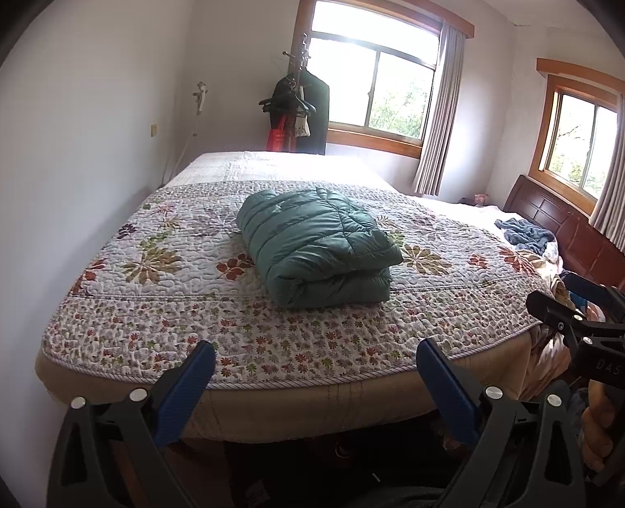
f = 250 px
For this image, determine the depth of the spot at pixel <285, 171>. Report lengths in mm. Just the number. 1076
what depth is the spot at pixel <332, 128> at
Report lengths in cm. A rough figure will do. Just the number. 224
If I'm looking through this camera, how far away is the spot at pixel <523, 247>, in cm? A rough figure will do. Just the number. 153
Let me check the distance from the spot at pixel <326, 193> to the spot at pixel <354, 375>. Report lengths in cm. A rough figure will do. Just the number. 35
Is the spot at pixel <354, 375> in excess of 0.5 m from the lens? no
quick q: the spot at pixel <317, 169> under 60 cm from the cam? no
